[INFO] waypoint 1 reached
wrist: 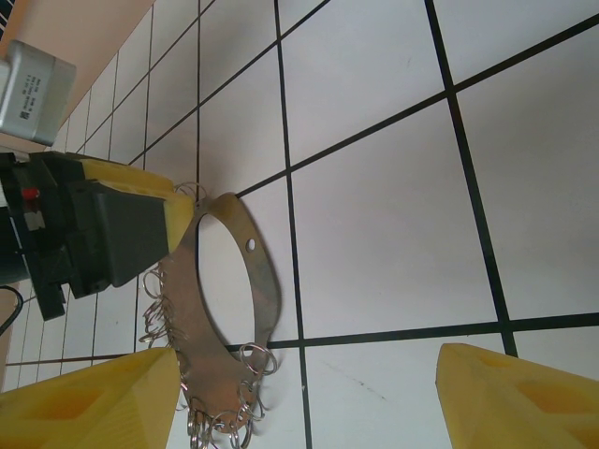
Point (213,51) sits 0.32 metres from the camera.
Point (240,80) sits 0.28 metres from the camera.
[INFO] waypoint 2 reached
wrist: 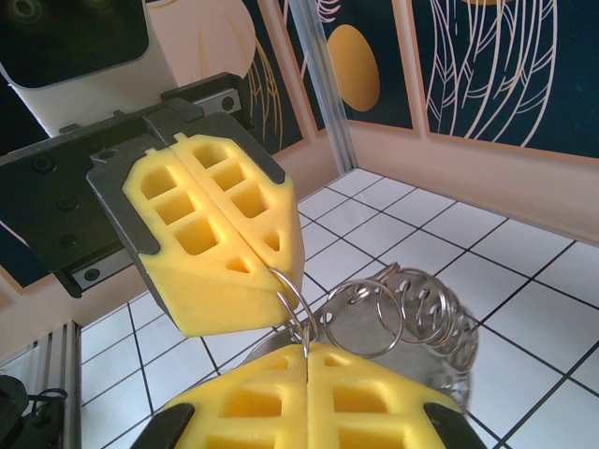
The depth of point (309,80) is 0.85 metres.
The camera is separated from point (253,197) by 0.12 metres.
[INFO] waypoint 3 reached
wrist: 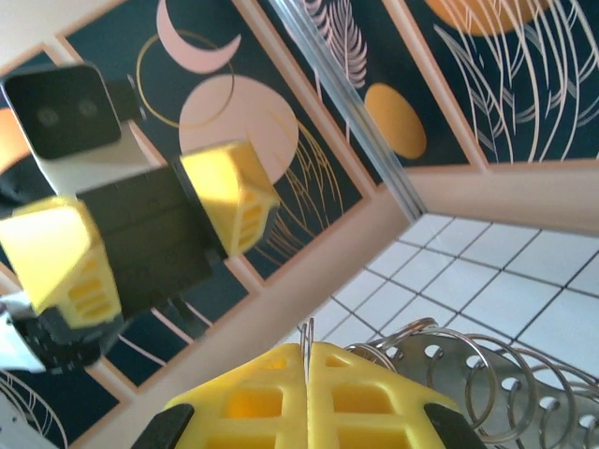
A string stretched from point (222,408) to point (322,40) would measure 0.84 metres.
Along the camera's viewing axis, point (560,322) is 0.45 metres out.
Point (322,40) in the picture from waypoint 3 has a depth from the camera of 0.78 metres.
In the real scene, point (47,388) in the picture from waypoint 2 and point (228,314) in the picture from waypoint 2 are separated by 0.68 metres, point to point.
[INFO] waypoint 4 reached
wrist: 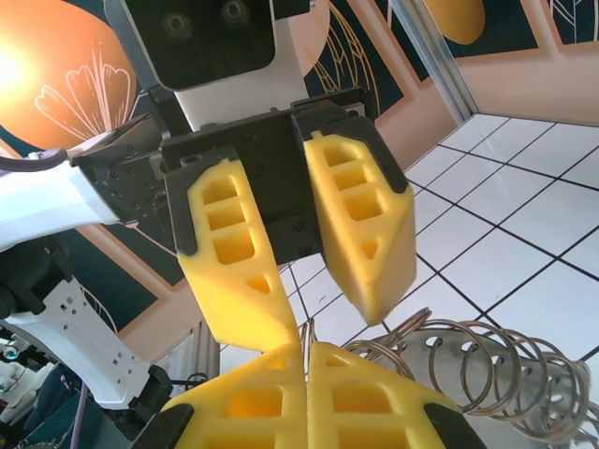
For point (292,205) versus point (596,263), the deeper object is point (596,263).
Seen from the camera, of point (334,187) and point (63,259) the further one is point (63,259).
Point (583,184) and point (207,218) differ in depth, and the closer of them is point (207,218).
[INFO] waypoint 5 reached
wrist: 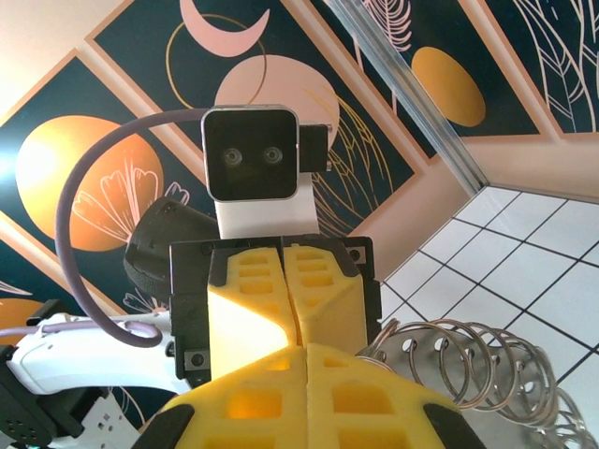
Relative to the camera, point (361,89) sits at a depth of 0.76 metres.
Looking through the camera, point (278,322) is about 0.10 metres away.
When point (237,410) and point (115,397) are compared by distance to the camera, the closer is point (237,410).
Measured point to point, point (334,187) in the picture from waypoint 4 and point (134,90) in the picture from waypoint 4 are 0.69 metres apart.
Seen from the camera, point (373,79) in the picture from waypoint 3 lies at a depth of 0.74 metres.
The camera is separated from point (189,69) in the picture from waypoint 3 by 0.74 metres.
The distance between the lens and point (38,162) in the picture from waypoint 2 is 0.12 metres.
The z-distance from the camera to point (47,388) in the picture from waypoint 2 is 0.61 metres.
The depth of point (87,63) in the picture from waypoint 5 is 0.66 metres.
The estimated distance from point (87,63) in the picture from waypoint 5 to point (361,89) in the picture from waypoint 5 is 0.52 metres.
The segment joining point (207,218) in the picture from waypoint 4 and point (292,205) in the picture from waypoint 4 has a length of 0.06 metres.
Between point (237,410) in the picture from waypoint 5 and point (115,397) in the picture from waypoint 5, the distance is 0.89 metres.
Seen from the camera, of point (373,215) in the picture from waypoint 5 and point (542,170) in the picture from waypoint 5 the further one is point (373,215) in the picture from waypoint 5.
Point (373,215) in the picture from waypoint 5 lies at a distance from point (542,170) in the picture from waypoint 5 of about 0.33 metres.
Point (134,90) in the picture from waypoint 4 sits 0.68 metres from the camera.
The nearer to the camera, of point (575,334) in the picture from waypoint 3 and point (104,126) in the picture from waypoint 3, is point (104,126) in the picture from waypoint 3.
